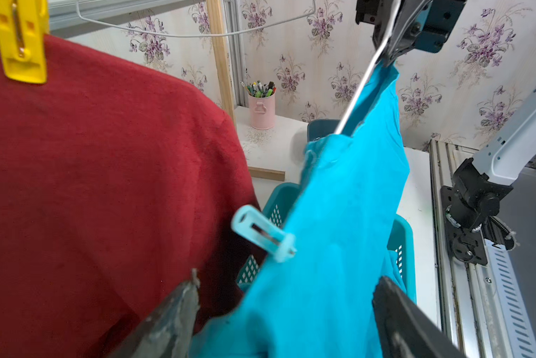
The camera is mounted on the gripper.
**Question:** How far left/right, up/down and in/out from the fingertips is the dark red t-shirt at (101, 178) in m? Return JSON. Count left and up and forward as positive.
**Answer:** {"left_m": 0.113, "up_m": 0.010, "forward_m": 0.061}

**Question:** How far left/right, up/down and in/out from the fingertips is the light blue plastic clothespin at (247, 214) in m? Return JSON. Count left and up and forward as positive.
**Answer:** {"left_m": 0.017, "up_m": 0.020, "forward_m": 0.019}

